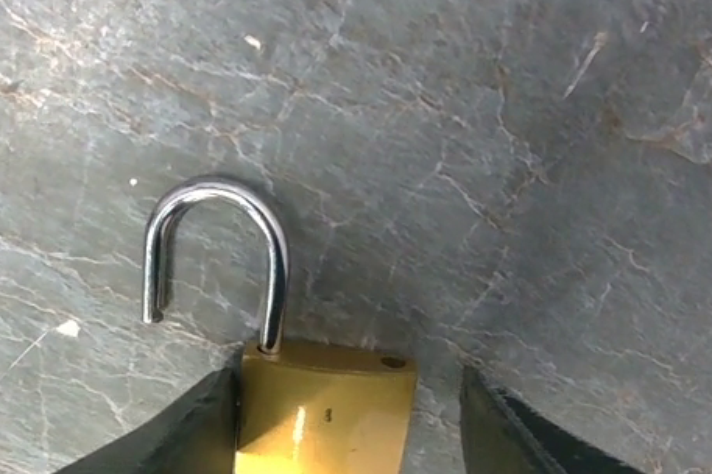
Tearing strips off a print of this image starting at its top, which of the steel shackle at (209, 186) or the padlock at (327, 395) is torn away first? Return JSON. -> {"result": "the steel shackle"}
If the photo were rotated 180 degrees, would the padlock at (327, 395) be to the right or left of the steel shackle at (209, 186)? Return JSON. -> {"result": "left"}
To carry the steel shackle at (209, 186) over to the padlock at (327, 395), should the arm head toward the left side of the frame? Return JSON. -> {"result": "no"}
